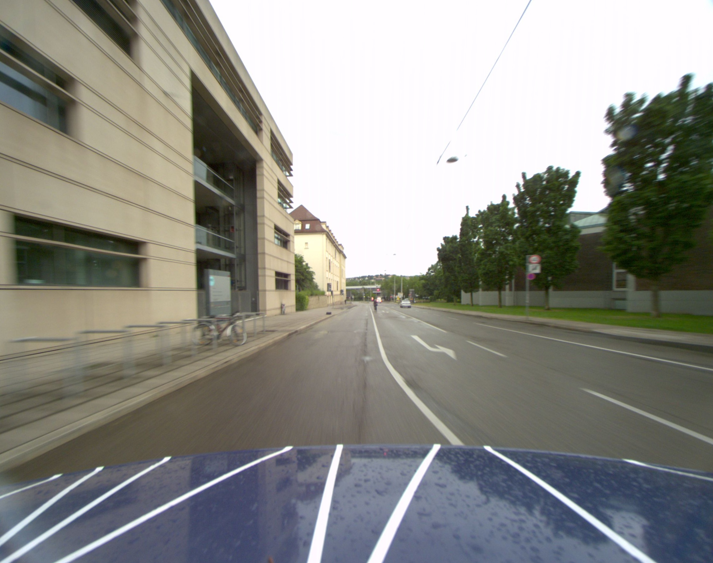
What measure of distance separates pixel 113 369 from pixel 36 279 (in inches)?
221

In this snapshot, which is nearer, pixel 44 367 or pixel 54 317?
pixel 44 367

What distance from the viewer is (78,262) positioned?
8544mm

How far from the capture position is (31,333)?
6545 millimetres

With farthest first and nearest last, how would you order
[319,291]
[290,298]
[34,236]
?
[319,291] → [290,298] → [34,236]

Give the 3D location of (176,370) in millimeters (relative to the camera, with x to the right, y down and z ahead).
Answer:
(-4071, 1991, 6126)

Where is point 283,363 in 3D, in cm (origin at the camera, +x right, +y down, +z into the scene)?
(-196, 218, 742)

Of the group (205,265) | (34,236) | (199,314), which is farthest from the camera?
(205,265)

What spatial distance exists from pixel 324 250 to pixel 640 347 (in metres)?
59.2

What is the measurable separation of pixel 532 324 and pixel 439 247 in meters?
43.0

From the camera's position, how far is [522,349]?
31.6 ft

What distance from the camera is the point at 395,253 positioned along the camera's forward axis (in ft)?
135

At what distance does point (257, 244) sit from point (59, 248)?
17.9 metres

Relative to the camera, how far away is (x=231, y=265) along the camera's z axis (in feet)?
81.3

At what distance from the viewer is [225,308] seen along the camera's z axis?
16788 mm

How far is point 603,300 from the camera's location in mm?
31440

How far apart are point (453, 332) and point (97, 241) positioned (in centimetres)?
1475

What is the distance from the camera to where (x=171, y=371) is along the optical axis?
19.8ft

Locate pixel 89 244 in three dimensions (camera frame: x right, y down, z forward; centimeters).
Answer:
(-838, -115, 860)

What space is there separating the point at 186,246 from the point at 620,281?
38955 mm

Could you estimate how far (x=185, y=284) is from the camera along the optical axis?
1257cm

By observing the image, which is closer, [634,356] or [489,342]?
[634,356]

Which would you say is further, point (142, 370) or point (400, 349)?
point (400, 349)
